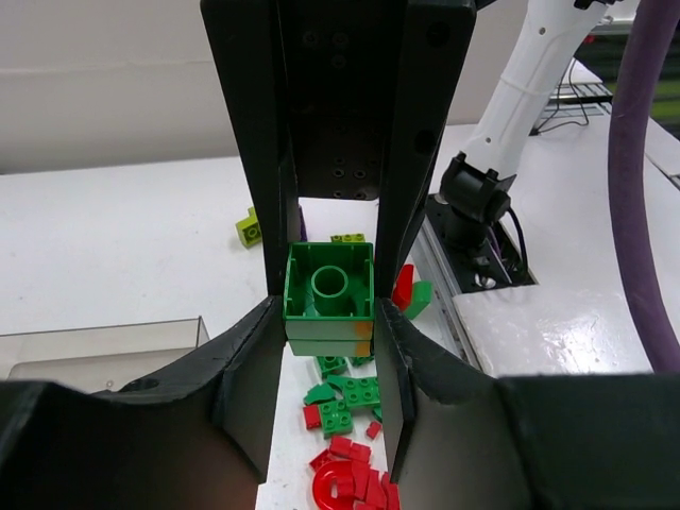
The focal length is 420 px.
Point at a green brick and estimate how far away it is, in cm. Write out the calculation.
Pixel: (336, 419)
Opposite edges: (333, 402), (339, 433)
Size in the image = sqrt((339 - 333)**2 + (433 - 402)**2) = 32 px
True size ~ 3.2 cm
Depth = focal length * true size / size in the image = 420 * 3.2 / 32 = 42.0 cm
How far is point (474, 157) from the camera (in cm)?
50.9
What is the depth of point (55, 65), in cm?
62.4
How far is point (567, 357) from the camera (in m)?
0.52
